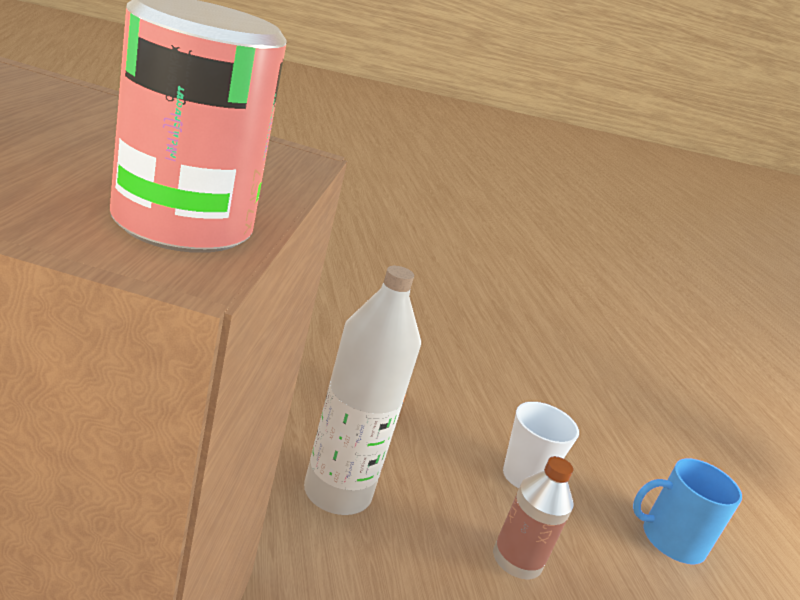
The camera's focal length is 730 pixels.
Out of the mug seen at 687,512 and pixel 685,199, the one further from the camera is pixel 685,199.
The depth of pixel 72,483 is 14.7 inches.
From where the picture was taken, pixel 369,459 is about 33.3 inches away.
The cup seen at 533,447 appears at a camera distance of 38.1 inches.
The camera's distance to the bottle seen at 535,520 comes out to 32.5 inches.
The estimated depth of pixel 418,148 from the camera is 96.6 inches.
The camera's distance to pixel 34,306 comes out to 12.9 inches.
